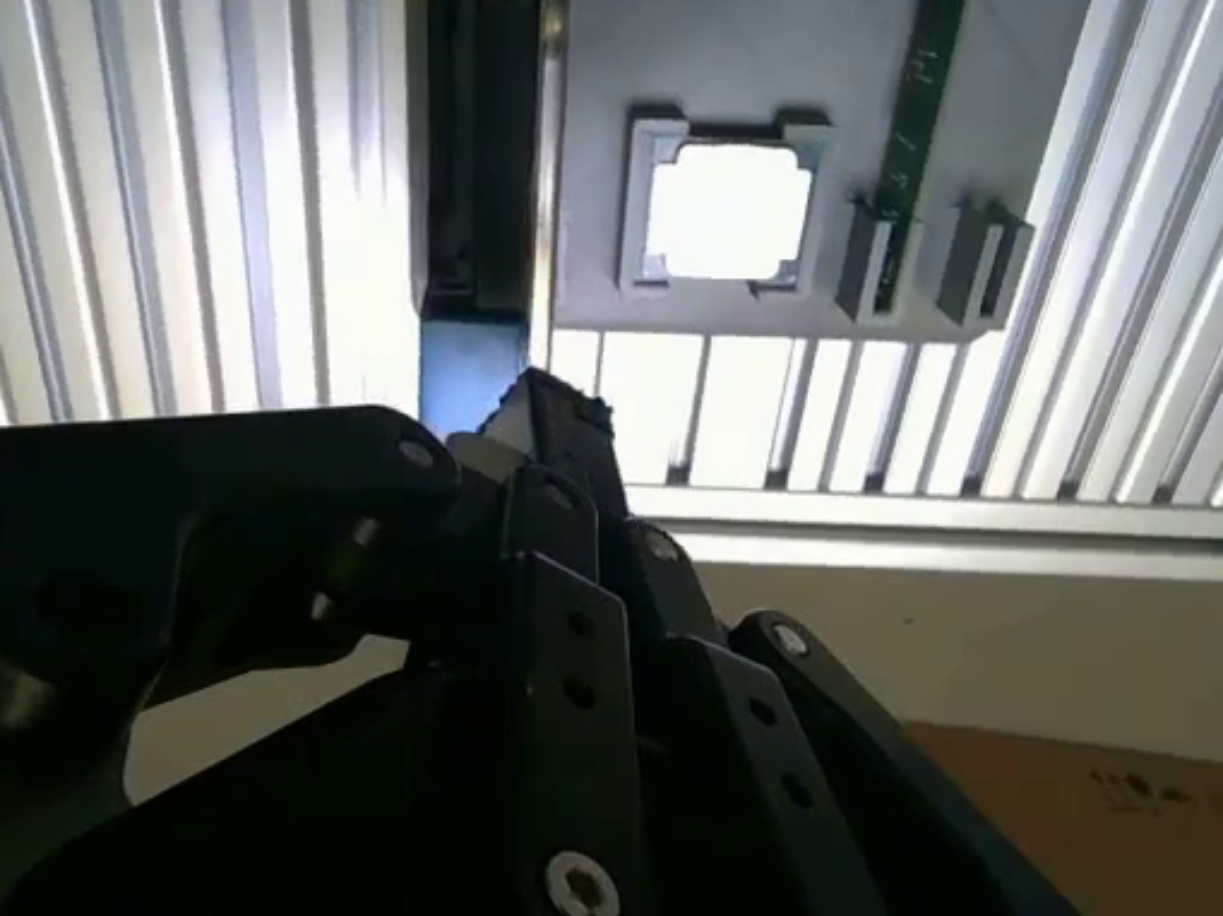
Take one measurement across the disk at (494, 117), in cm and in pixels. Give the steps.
Real span: about 1.9 cm
Edge pixels: (427, 117), (535, 118)
Span in the image = sqrt((535 - 427)^2 + (118 - 117)^2) = 108 px
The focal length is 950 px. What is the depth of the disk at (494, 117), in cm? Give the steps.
Distance = focal length * real span / span in the image = 950 * 1.9 / 108 = 16.7 cm
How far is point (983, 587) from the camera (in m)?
1.33
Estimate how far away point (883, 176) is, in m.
0.30
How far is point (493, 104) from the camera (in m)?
0.16
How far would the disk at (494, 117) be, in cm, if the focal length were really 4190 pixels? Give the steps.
Distance = focal length * real span / span in the image = 4190 * 1.9 / 108 = 73.7 cm
